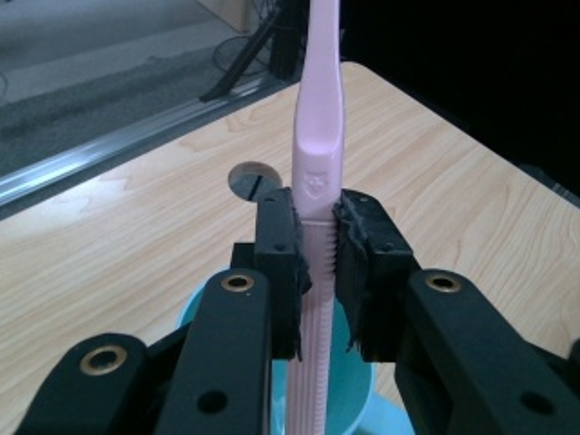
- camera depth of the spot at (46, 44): 1512 mm.
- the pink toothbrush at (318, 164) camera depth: 99 mm.
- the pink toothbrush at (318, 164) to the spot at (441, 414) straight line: 59 mm.
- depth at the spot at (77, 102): 1353 mm.
